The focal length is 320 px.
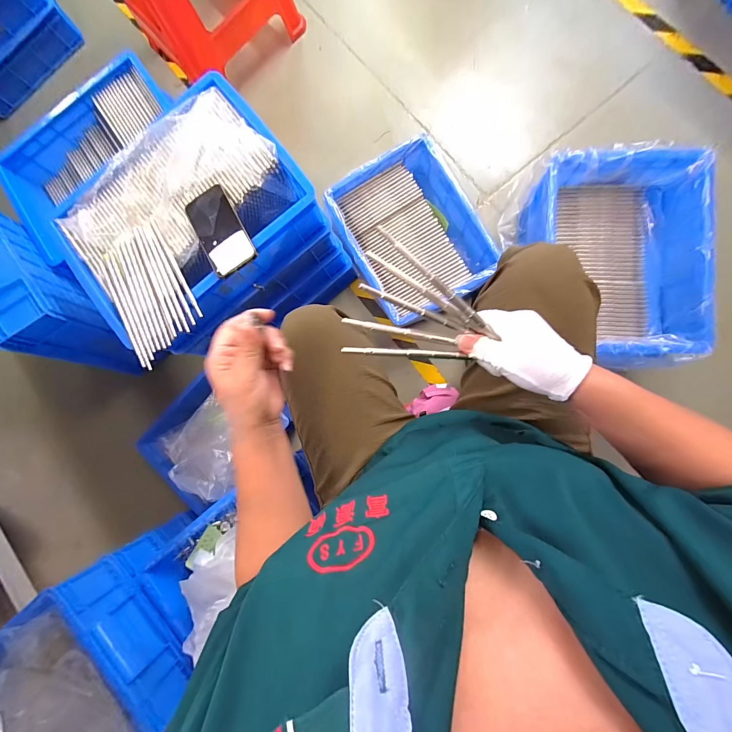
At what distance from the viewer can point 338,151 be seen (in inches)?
37.18

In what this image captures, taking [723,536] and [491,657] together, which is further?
[723,536]

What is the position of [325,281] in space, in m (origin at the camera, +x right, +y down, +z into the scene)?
(-0.102, -0.213, 0.812)

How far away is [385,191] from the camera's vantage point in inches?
33.24

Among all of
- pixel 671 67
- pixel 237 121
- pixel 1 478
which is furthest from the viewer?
pixel 1 478

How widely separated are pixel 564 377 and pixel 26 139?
1.157 metres

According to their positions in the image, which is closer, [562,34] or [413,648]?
[413,648]

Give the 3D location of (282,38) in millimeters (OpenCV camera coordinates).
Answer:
(-252, -984, 969)

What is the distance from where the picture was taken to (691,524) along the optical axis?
7.25 inches

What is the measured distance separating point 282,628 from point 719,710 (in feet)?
0.650

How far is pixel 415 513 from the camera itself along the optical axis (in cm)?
23.1

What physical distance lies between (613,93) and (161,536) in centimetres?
155.2

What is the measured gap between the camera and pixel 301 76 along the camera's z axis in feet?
3.145

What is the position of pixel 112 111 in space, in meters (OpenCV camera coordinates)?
(-0.568, -0.571, 0.724)

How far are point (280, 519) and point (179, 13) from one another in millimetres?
1150

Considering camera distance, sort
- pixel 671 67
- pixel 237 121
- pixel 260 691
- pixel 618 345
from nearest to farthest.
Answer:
pixel 260 691
pixel 237 121
pixel 618 345
pixel 671 67

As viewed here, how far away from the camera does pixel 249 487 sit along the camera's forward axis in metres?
0.339

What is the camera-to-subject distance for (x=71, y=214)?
0.554 m

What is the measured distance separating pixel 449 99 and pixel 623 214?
0.541 m

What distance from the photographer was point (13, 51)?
983mm

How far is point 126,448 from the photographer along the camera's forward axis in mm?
1046

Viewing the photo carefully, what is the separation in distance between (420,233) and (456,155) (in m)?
0.268

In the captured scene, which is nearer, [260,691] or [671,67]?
[260,691]
